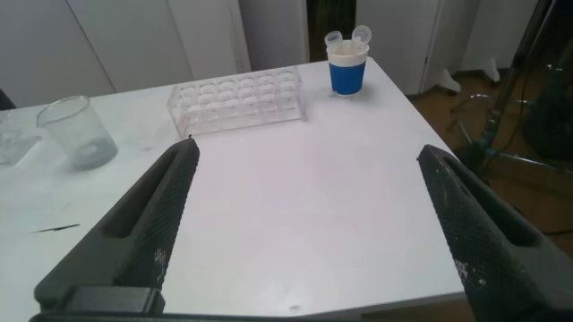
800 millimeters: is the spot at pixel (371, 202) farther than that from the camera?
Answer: no
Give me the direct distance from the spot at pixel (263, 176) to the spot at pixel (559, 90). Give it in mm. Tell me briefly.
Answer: 1496 millimeters or so.
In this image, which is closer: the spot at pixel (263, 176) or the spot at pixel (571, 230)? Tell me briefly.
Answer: The spot at pixel (263, 176).
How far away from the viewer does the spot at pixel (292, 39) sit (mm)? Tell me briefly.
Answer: Roughly 1247 millimeters.
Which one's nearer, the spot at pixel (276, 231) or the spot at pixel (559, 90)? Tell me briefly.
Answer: The spot at pixel (276, 231).
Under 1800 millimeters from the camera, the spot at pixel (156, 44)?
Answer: yes
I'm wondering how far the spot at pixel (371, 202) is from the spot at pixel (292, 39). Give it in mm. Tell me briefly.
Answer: Straight line: 1046 millimeters.
